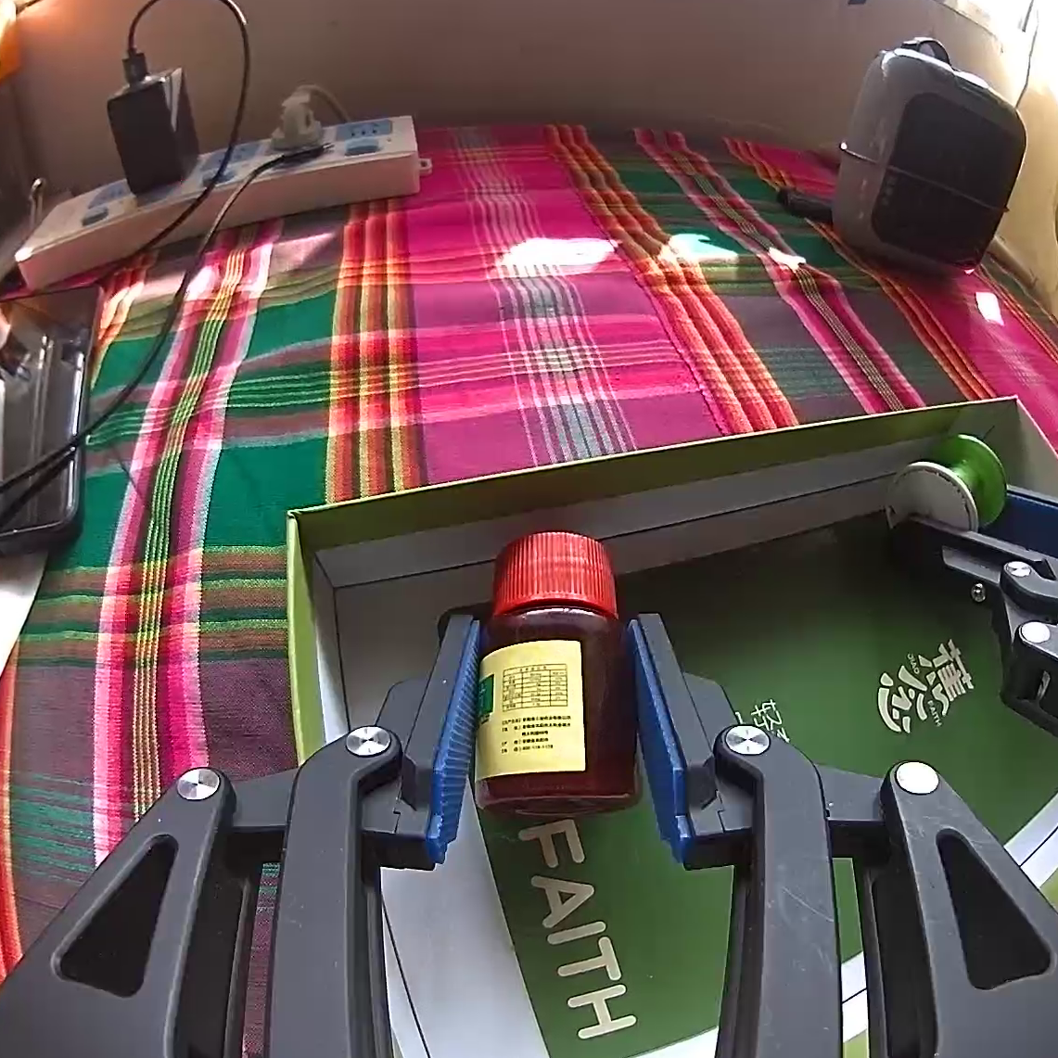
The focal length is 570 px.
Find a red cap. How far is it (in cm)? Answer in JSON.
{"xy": [543, 567], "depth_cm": 11.0}
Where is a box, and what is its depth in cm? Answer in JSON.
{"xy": [755, 542], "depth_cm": 15.5}
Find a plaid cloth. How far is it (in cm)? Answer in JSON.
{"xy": [569, 296], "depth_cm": 22.0}
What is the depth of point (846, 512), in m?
0.163
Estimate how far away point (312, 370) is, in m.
0.183
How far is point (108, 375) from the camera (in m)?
0.180
